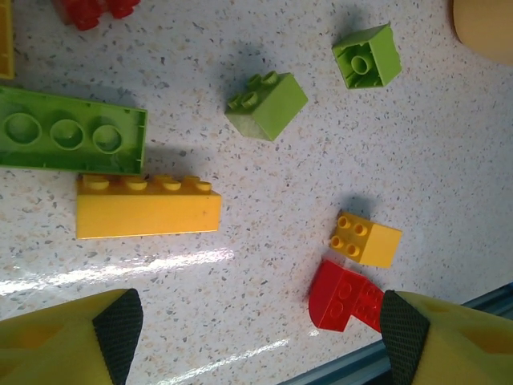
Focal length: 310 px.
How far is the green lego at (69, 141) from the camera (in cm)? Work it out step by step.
Physical size ≈ 3.1 cm
Opposite edges: (68, 170), (73, 98)
Apparent size = √((73 − 68)² + (170 − 98)²) = 72 px
Distance = focal length × physical size / apparent size = 310 × 3.1 / 72 = 13.3 cm
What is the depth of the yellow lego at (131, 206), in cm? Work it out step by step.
Physical size ≈ 6.2 cm
Opposite edges: (77, 206), (220, 206)
Apparent size = 220 − 77 = 143 px
Distance = focal length × physical size / apparent size = 310 × 6.2 / 143 = 13.4 cm
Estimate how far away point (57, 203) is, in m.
0.147
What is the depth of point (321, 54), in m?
0.204
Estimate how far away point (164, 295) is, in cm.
18.6
